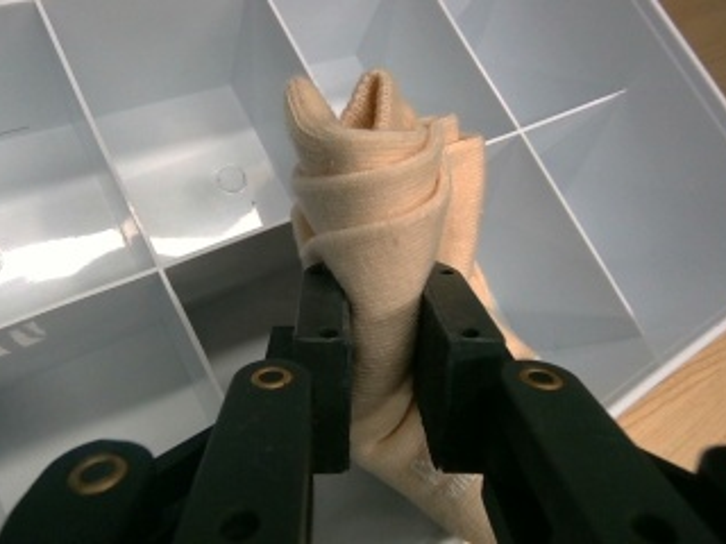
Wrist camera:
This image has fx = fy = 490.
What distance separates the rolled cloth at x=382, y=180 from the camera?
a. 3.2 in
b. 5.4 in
a. 3.2 in
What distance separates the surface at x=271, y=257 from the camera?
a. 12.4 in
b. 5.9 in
b. 5.9 in
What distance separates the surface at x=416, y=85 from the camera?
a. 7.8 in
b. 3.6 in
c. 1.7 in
a. 7.8 in
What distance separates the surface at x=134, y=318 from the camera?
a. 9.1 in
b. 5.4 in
b. 5.4 in
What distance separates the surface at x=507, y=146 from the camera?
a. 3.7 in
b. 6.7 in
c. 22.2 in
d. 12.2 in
b. 6.7 in
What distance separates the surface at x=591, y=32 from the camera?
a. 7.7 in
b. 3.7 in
a. 7.7 in
